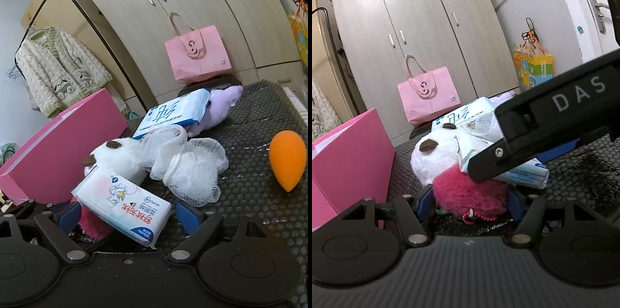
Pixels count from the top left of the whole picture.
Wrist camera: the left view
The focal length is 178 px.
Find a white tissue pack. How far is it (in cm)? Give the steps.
Pixel: (125, 206)
Opposite edges: (82, 181), (163, 228)
Size in pixels = sqrt((163 - 82)**2 + (228 - 181)**2) = 94 px
Physical size ~ 8.6 cm
Distance from the camera = focal length * physical size / size in pixels = 178 * 8.6 / 94 = 16.3 cm
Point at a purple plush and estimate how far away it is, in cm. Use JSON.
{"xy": [221, 106], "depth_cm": 21.0}
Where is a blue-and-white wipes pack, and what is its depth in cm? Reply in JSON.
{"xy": [175, 111], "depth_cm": 23.5}
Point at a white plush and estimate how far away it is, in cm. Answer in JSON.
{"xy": [119, 154], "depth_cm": 19.4}
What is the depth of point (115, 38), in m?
1.101
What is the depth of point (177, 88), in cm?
99.3
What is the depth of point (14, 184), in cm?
22.1
